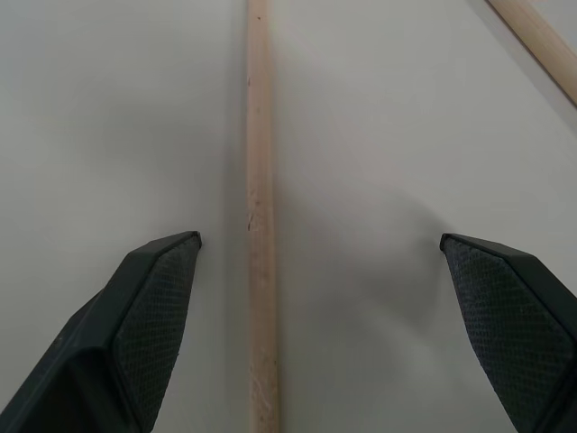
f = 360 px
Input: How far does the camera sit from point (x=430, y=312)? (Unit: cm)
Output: It's roughly 9.7 centimeters from the lens.
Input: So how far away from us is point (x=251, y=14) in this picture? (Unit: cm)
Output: It's about 11.9 centimeters away.
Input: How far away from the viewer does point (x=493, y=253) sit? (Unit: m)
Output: I'd say 0.078 meters.
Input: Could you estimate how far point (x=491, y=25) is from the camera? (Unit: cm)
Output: 12.3 centimeters, roughly.
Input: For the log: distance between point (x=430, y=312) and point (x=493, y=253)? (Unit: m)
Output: Looks like 0.027 meters.
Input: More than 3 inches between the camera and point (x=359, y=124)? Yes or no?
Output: yes
